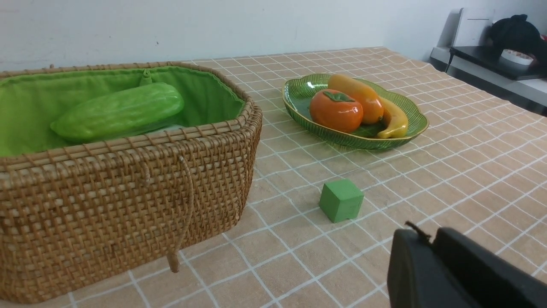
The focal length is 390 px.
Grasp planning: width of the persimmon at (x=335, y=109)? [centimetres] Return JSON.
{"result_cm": 8.8}

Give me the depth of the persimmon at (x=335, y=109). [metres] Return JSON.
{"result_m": 0.614}

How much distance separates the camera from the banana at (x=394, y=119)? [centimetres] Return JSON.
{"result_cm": 64.1}

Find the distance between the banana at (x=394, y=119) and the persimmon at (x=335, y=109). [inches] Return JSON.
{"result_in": 4.2}

